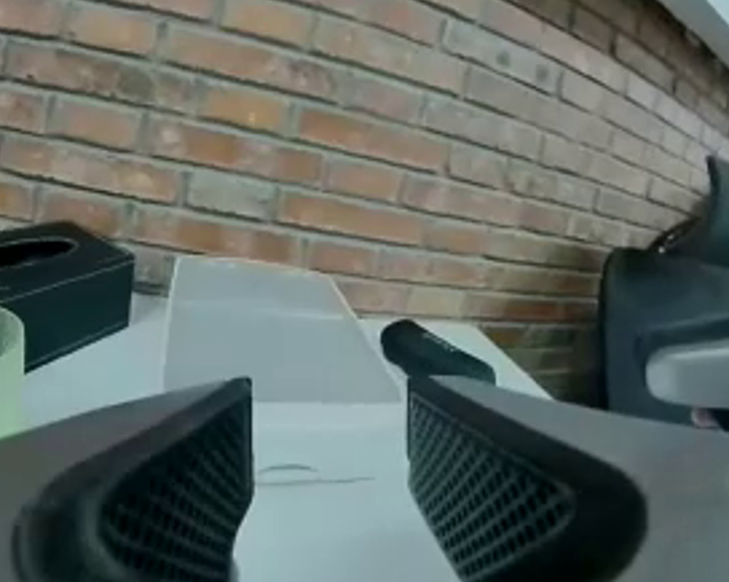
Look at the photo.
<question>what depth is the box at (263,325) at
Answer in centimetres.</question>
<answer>38.6</answer>
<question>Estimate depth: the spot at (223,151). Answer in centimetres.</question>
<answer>46.0</answer>
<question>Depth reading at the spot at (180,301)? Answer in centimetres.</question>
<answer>37.4</answer>
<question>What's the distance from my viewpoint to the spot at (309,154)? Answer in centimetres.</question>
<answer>49.9</answer>
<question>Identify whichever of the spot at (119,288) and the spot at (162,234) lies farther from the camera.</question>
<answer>spot at (162,234)</answer>
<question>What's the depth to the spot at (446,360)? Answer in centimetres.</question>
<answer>49.6</answer>
